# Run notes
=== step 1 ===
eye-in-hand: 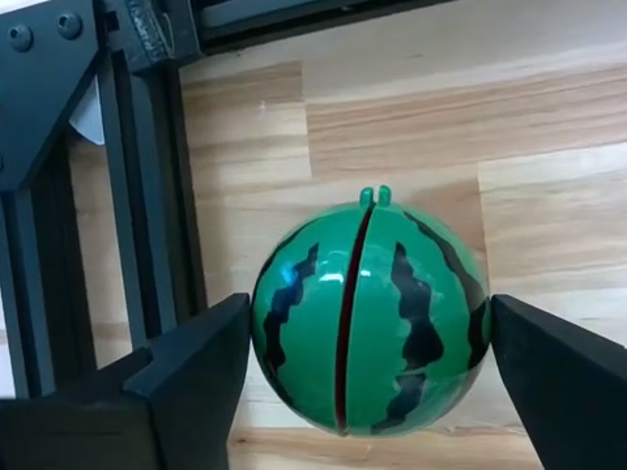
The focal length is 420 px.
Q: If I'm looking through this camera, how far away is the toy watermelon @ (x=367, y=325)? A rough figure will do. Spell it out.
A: nine centimetres
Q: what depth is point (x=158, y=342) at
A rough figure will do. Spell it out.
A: eight centimetres
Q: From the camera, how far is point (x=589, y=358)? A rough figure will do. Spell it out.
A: seven centimetres
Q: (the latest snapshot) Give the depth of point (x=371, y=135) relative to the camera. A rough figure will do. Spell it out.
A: fourteen centimetres
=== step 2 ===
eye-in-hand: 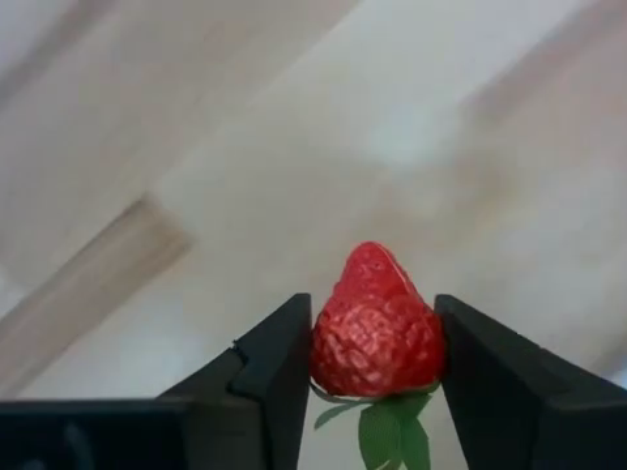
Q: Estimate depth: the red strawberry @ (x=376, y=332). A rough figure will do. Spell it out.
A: nine centimetres
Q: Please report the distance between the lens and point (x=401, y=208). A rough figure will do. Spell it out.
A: fifteen centimetres
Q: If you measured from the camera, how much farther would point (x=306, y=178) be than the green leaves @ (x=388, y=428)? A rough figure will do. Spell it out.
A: five centimetres
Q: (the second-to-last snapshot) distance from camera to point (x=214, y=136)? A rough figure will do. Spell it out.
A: sixteen centimetres
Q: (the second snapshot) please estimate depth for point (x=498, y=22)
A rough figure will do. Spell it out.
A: thirteen centimetres
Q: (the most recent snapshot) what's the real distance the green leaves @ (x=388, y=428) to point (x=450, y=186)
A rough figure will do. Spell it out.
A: nine centimetres
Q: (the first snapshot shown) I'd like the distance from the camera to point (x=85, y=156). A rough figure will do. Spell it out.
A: eighteen centimetres
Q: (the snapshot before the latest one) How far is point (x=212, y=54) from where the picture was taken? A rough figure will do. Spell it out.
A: sixteen centimetres
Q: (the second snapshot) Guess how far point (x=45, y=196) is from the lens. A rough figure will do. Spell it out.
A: fourteen centimetres
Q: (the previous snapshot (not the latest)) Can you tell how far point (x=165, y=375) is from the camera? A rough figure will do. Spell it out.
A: seven centimetres
